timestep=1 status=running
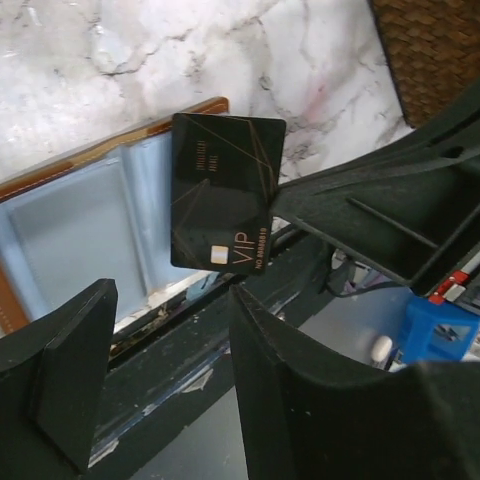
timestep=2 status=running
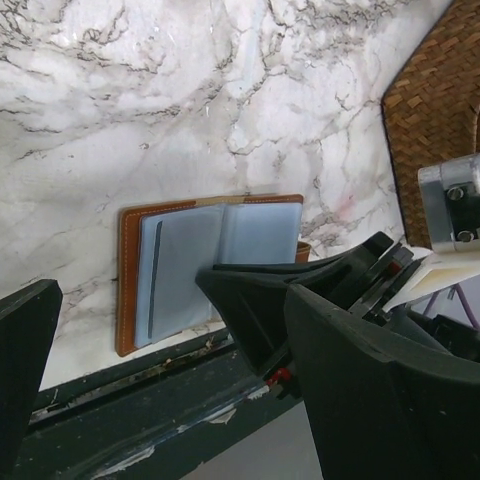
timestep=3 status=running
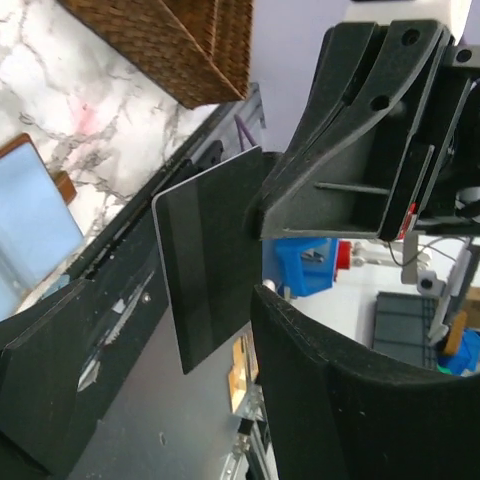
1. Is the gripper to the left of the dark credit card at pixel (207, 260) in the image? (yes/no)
Yes
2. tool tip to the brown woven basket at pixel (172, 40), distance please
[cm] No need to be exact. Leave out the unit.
30
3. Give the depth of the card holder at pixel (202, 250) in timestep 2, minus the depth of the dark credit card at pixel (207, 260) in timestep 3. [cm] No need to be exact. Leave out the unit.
13
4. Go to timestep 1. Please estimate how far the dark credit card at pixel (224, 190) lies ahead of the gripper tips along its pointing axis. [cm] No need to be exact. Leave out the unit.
7
